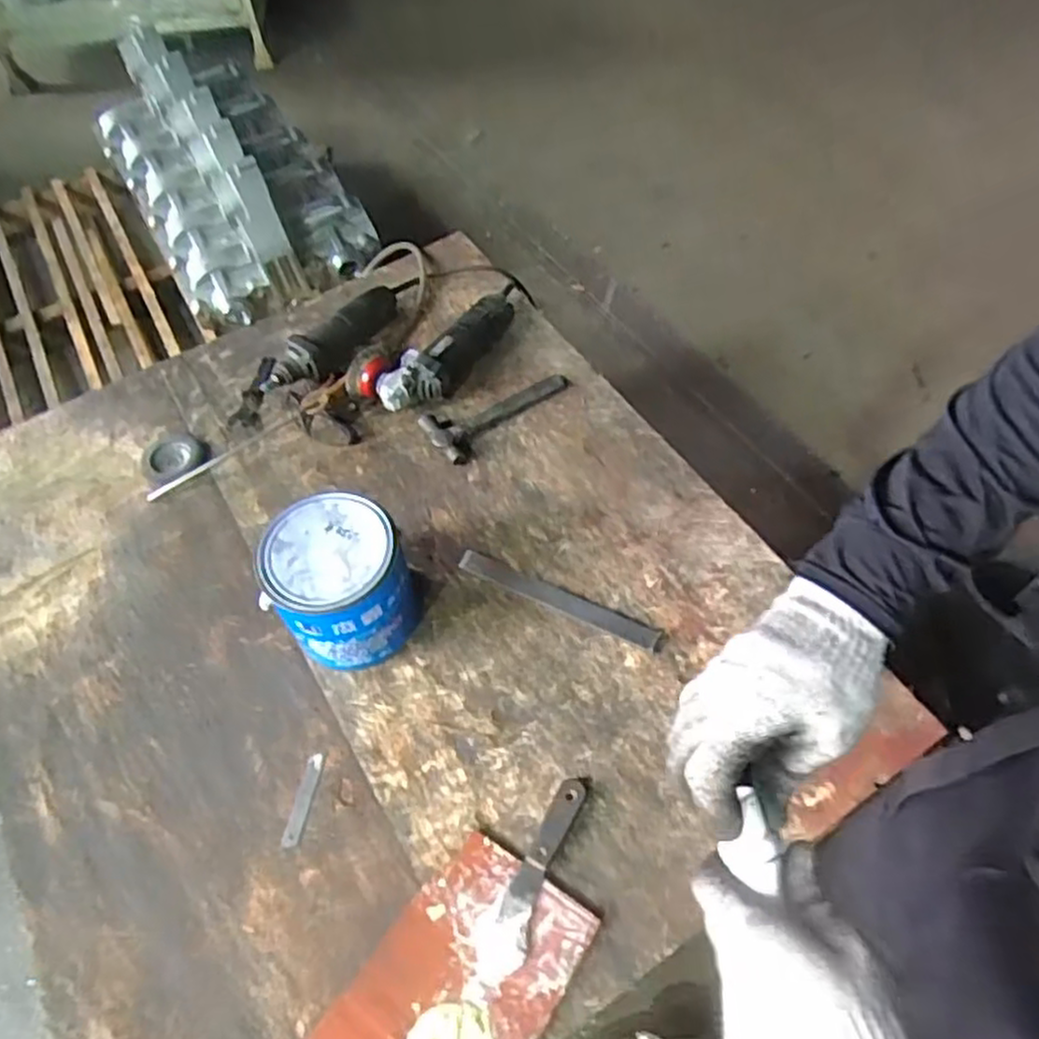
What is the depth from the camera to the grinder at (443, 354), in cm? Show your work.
Edges: (372, 391), (518, 288)
True size parallel to the image plane ≈ 27.6 cm
Size in the image = √((518 − 372)² + (391 − 288)²) = 179 px
Focal length ≈ 730 px
Distance from the camera = focal length × true size / size in the image = 730 × 27.6 / 179 = 112.6 cm
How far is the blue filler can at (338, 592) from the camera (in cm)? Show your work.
Edges: (339, 492), (339, 671)
True size parallel to the image plane ≈ 21.1 cm
Size in the image = 671 − 492 = 179 px
Distance from the camera = focal length × true size / size in the image = 730 × 21.1 / 179 = 86.1 cm
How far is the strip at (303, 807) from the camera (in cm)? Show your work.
Edges: (318, 752), (288, 849)
True size parallel to the image plane ≈ 11.2 cm
Size in the image = √((318 − 288)² + (849 − 752)²) = 102 px
Distance from the camera = focal length × true size / size in the image = 730 × 11.2 / 102 = 80.2 cm
